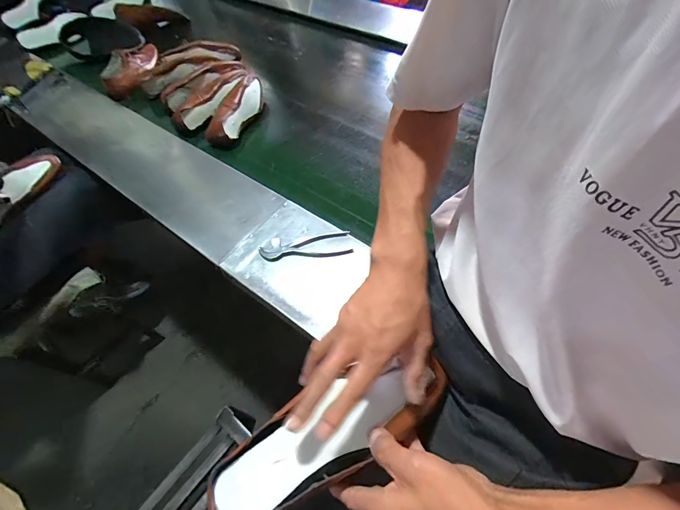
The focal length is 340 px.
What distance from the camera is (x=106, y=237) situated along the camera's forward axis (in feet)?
3.557

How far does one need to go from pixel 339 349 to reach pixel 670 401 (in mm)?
256

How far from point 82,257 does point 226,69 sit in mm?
750

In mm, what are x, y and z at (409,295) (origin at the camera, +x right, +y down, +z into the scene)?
(68, 40, 339)

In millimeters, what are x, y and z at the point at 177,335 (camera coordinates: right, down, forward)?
(-650, 321, 1376)

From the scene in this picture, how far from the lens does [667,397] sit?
0.250 meters

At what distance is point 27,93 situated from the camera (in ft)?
3.689

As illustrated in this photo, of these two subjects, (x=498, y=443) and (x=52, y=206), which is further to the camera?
(x=52, y=206)

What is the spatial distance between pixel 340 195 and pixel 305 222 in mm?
149

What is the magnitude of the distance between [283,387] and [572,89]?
1252mm

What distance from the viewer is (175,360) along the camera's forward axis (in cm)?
134.0

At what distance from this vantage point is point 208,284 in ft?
4.674

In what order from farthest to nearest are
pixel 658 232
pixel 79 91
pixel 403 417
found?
pixel 79 91
pixel 403 417
pixel 658 232

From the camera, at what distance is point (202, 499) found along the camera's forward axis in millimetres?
879

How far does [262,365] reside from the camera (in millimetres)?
1308

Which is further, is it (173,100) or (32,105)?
(32,105)

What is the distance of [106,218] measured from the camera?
3.417 feet

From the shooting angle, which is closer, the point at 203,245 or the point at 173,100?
the point at 203,245

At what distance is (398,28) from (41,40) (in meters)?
1.415

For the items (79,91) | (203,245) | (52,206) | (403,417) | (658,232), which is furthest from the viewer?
(79,91)

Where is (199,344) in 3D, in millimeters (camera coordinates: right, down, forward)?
(-576, 366, 1408)

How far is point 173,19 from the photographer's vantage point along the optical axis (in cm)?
137.0

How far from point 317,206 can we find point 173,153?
2.572 feet
